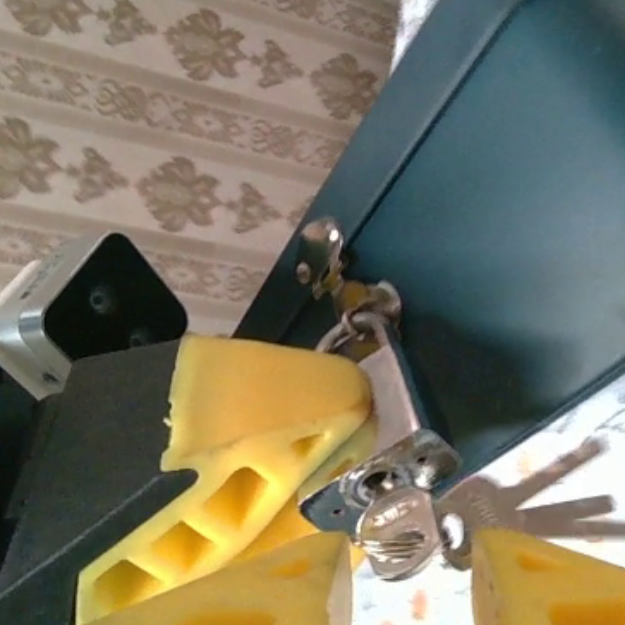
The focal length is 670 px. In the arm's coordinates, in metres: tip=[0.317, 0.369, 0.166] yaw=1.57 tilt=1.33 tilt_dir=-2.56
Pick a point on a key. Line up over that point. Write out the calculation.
Key: pixel (395, 534)
Spot straight below the gripper: right of the image
Gap right in the image ≈ -0.024 m
Gap up in the image ≈ 0.008 m
Image right, in the arm's axes = (cos(yaw), sin(yaw)) = (cos(1.57), sin(1.57)) = (0.001, 1.000)
Image up, in the arm's axes = (-sin(yaw), cos(yaw)) = (-1.000, 0.001)
Move = gap right * image right + gap up * image up = -0.024 * (0.001, 1.000) + 0.008 * (-1.000, 0.001) = (-0.008, -0.024) m
Target = tip + move = (0.317, 0.369) + (-0.008, -0.024) = (0.309, 0.345) m
Distance to move = sqrt((-0.008)^2 + (-0.024)^2) = 0.025 m
Lined up before the move (within 0.02 m)? 0.025 >= 0.02, so no
